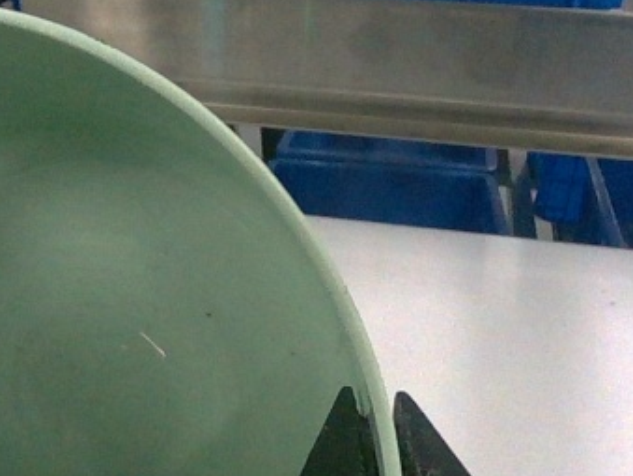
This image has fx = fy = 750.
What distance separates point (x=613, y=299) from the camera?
0.545 m or so.

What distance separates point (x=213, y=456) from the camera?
0.127 m or so.

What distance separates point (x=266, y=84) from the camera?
0.542 m or so.

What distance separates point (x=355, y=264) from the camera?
0.574 m or so.

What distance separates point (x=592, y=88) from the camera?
0.506 m or so.

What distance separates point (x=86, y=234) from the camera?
0.127 m or so.

